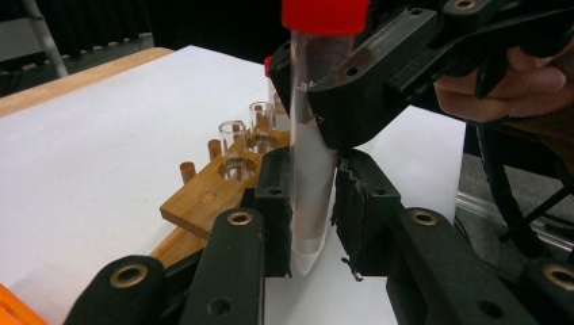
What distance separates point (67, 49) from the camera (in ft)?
6.158

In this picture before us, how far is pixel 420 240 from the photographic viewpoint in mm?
62

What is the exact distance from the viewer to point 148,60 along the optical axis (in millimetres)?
548

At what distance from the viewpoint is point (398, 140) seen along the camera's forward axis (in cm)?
36.8

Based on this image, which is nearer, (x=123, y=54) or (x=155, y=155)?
(x=155, y=155)

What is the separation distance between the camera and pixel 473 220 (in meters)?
1.150

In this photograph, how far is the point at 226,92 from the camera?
1.426 feet

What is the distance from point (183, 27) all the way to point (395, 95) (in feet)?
4.656

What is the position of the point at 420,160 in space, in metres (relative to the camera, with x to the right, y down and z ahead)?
(0.156, -0.003, 0.339)

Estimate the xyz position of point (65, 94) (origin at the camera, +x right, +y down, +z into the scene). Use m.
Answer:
(-0.303, -0.094, 0.400)

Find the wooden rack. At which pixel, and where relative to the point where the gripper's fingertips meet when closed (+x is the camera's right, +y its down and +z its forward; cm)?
[203, 199], offset (-5.4, 1.3, 4.4)

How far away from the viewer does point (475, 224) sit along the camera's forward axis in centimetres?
113.4

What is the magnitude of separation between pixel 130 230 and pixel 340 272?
17.1cm

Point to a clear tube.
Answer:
(312, 156)

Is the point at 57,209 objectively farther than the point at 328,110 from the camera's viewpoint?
Yes

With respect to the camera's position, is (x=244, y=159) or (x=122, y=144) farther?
(x=122, y=144)

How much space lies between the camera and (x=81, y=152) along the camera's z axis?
310 mm

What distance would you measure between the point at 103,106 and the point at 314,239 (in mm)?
387

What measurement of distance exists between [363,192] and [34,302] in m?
0.233
